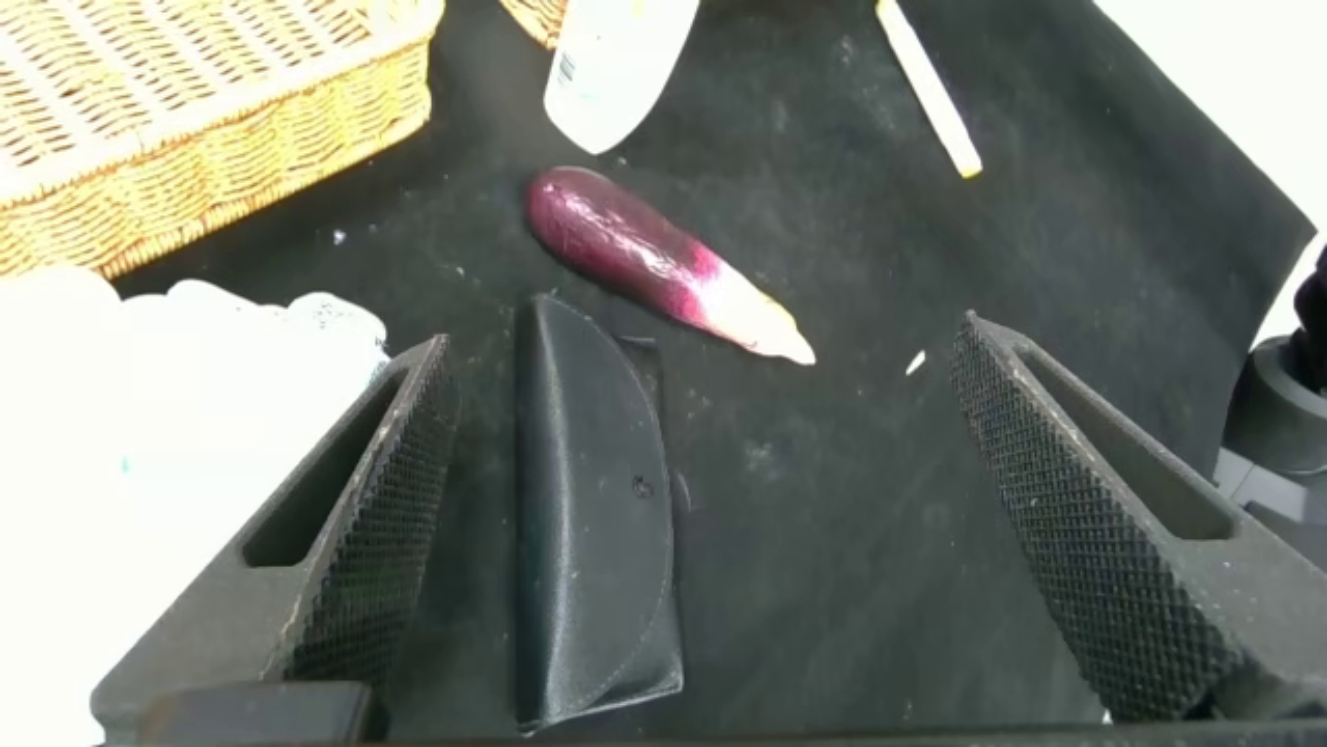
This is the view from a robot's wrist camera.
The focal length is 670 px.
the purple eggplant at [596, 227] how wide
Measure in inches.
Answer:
Edge to edge, the purple eggplant at [596, 227] spans 1.6 in.
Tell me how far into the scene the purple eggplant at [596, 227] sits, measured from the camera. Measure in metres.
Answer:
The range from the camera to the purple eggplant at [596, 227] is 0.323 m.
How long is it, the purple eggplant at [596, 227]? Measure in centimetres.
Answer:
The span of the purple eggplant at [596, 227] along its longest direction is 17.4 cm.
